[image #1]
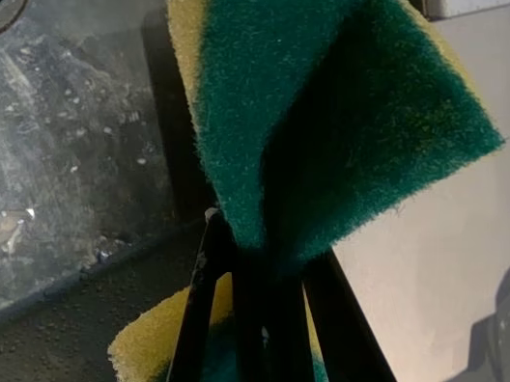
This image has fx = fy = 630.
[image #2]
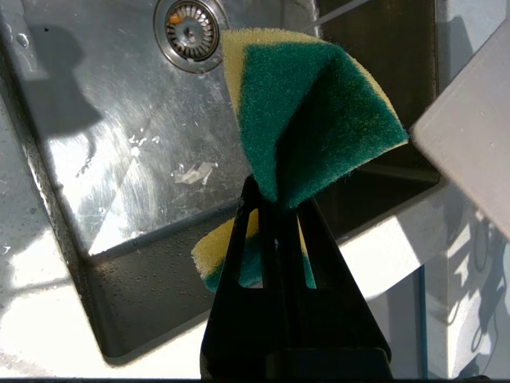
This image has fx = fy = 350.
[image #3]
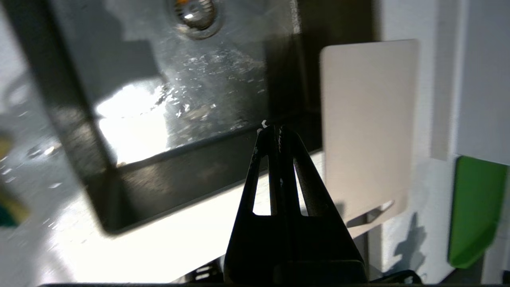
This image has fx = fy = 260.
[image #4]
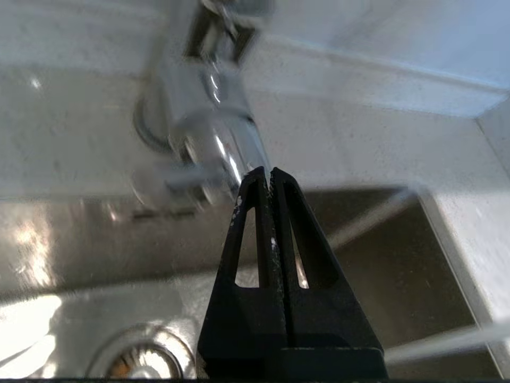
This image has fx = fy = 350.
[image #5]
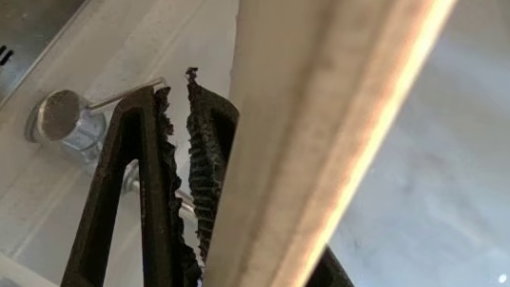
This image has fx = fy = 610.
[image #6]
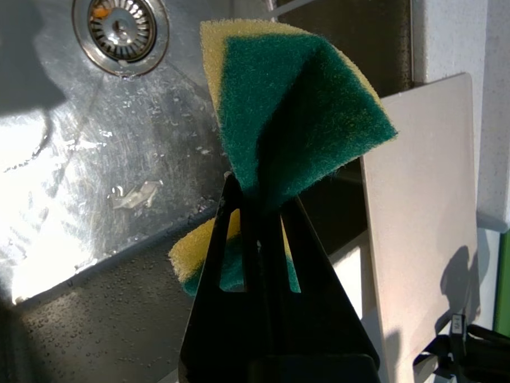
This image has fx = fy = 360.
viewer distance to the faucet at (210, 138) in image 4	17 cm
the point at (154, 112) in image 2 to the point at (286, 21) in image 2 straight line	28 cm
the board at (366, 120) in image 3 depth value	47 cm
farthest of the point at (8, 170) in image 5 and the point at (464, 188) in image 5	the point at (464, 188) in image 5
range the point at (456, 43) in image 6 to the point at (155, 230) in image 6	45 cm
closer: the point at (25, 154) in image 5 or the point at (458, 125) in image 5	the point at (25, 154) in image 5
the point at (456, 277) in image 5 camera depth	59 cm
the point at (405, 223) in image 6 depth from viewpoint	42 cm
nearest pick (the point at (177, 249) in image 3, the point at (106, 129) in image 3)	the point at (177, 249) in image 3
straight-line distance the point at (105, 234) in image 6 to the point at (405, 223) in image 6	35 cm
